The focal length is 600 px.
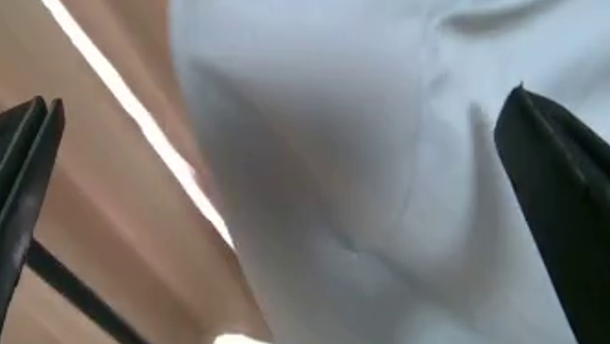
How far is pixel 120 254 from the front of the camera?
0.885 m

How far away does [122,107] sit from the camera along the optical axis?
683mm

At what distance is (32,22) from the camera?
0.587 m

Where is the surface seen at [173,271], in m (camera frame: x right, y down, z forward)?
(-0.217, 0.160, 0.970)

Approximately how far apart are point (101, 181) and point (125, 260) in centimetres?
16.2

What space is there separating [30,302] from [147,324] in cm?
19.9

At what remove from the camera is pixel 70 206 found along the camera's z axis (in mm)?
785

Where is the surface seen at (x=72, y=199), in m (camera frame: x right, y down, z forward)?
(-0.316, 0.037, 0.786)

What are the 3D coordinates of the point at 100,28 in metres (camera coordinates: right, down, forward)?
(-0.220, -0.153, 0.614)

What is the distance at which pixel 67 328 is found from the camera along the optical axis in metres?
0.903

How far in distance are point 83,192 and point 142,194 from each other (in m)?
0.079

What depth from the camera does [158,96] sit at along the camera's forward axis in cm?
70.0

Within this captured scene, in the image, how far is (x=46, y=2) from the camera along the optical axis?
0.571 m

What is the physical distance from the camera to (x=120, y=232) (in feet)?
2.866

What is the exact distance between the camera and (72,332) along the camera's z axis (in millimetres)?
915

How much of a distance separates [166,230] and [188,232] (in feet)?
0.107
